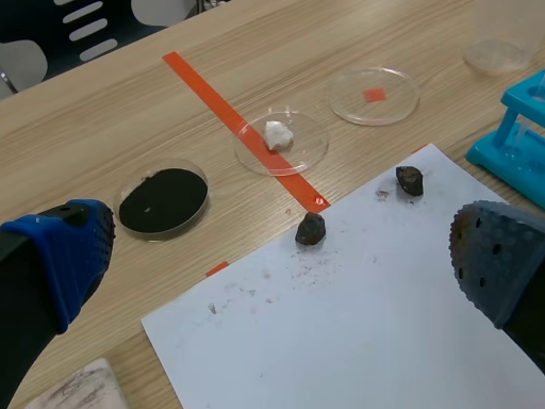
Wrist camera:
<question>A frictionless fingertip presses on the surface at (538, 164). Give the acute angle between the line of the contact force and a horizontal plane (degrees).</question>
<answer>83</answer>
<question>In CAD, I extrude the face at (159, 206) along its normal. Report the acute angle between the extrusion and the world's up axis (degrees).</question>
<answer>2</answer>
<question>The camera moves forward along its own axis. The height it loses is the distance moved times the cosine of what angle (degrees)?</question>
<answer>39</answer>
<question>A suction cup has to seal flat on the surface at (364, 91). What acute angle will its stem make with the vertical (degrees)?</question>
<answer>0</answer>
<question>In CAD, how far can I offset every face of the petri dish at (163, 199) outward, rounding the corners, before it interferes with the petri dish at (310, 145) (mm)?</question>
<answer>39</answer>
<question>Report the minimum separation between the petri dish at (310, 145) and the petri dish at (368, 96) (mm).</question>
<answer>26</answer>
